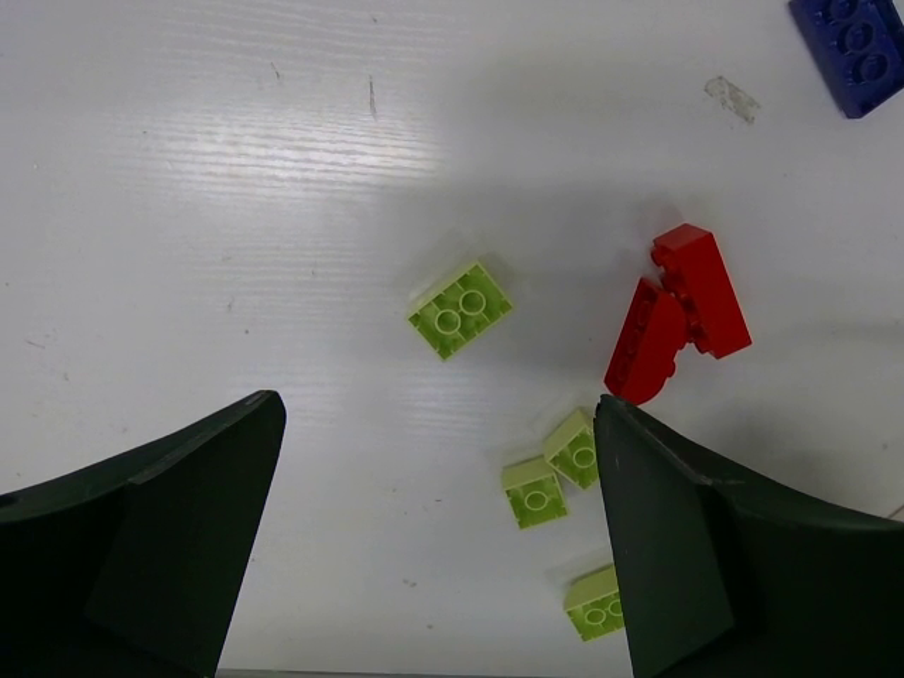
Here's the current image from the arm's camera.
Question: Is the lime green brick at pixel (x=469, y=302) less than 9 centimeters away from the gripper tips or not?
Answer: no

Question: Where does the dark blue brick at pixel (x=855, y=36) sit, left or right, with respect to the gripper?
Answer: right

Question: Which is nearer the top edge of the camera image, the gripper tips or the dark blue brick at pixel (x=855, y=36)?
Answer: the dark blue brick at pixel (x=855, y=36)

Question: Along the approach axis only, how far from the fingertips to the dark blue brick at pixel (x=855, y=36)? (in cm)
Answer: 18.6 centimeters

